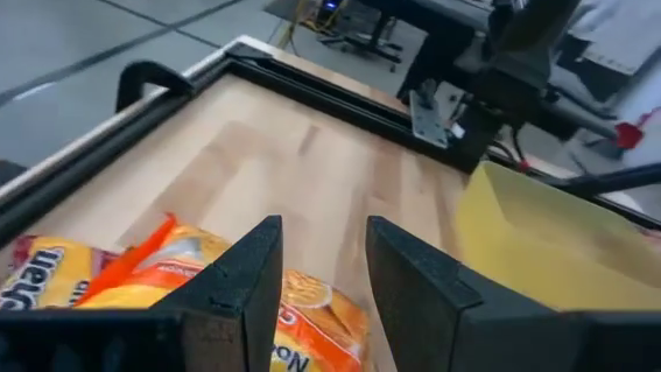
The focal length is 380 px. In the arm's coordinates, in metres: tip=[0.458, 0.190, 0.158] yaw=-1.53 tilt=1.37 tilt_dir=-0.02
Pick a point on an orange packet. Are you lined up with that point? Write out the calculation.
Orange packet: at (149, 273)
Going straight down, the gripper lands: below the image
Error right in the image ~ -0.055 m
Error up in the image ~ 0.042 m
Image right, in the arm's axes = (cos(yaw), sin(yaw)) = (cos(-1.53), sin(-1.53)) = (0.041, -0.999)
Image up, in the arm's axes = (-sin(yaw), cos(yaw)) = (0.999, 0.041)
Move = error right * image right + error up * image up = -0.055 * (0.041, -0.999) + 0.042 * (0.999, 0.041) = (0.040, 0.057) m
Goal = tip + move = (0.458, 0.190) + (0.040, 0.057) = (0.498, 0.247) m
Length of the move = sqrt(0.040**2 + 0.057**2) = 0.070 m
Lined up (within 0.02 m)? 0.070 >= 0.02, so no
